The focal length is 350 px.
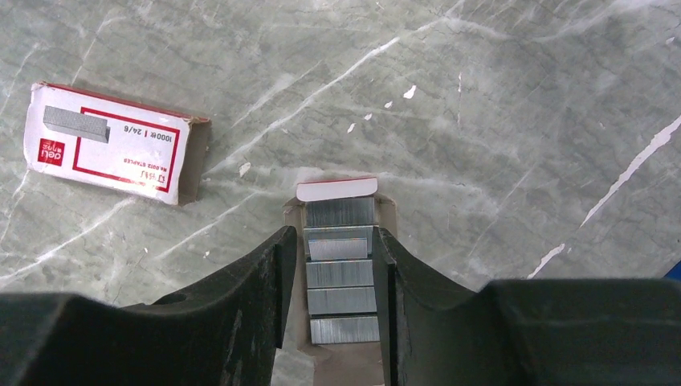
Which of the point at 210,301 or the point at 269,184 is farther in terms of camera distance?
the point at 269,184

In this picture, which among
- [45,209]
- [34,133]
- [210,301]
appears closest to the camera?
[210,301]

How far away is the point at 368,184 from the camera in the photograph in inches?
5.80

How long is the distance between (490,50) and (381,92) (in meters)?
0.051

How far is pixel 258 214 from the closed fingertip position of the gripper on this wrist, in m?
0.039

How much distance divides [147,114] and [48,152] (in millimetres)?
46

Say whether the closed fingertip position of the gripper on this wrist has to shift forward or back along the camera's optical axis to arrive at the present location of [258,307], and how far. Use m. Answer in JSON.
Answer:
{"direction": "back", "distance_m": 0.061}

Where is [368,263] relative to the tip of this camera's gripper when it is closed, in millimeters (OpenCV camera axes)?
(16, 14, 12)

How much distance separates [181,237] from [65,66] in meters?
0.093

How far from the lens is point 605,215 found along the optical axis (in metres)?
0.161

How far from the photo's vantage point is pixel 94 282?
0.169 meters

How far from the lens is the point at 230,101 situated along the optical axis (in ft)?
0.516

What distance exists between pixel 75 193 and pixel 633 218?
0.263 metres

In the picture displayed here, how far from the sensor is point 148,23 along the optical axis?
6.04 inches

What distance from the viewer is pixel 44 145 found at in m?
0.145

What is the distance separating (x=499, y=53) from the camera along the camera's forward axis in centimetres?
15.3

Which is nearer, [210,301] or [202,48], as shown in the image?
[210,301]

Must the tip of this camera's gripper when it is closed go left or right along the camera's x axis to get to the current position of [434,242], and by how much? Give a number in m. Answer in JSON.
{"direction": "right", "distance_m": 0.047}

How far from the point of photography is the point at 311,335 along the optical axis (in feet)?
0.540

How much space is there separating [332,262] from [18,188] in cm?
15.3

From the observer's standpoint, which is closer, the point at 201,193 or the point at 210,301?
the point at 210,301

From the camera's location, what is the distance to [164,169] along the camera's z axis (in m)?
0.145

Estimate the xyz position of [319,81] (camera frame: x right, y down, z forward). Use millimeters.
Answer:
(-12, -49, 156)

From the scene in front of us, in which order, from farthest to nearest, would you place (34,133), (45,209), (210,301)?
(45,209), (34,133), (210,301)

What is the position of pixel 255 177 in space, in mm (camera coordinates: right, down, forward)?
(-42, -6, 161)

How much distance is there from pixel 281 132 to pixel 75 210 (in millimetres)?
107

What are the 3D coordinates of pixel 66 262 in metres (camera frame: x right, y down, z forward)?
(-0.137, 0.035, 0.168)
